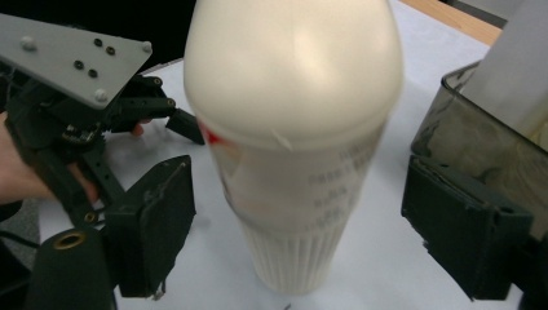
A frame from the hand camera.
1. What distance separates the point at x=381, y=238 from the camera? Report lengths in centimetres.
~21 centimetres
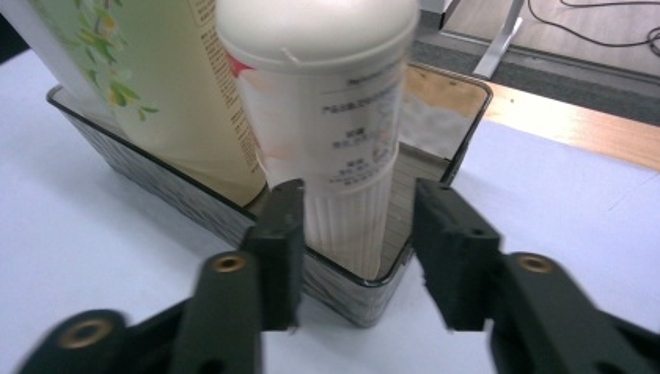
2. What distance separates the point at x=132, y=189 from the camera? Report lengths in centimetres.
~28 centimetres
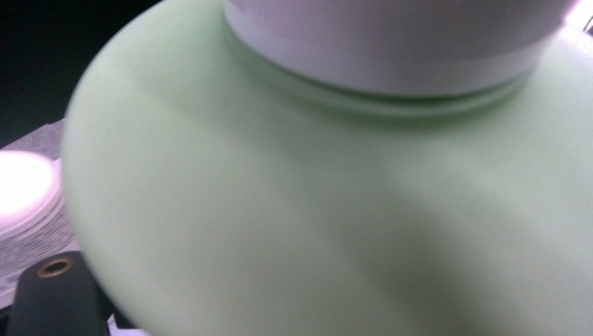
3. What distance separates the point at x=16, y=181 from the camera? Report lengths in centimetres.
~16 centimetres
